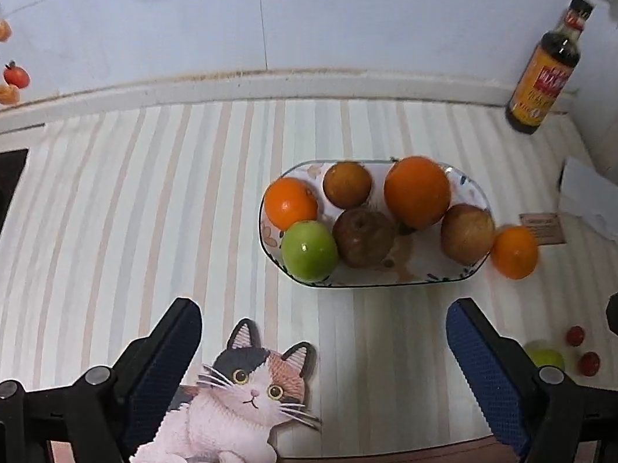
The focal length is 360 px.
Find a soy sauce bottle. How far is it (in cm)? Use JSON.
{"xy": [557, 56], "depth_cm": 37.2}
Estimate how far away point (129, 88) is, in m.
0.472
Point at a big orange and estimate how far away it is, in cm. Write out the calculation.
Location: (288, 198)
Edges: (265, 211), (312, 193)
Size in pixels = √((312 − 265)² + (211 − 193)²) = 50 px
True size ≈ 5.2 cm
Depth = focal length × true size ÷ size in pixels = 360 × 5.2 ÷ 50 = 37.4 cm
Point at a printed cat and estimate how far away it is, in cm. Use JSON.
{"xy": [224, 418], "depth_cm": 30.2}
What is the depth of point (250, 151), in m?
0.463
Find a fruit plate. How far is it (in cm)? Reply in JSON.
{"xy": [414, 260], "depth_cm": 38.5}
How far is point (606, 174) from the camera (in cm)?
48.4
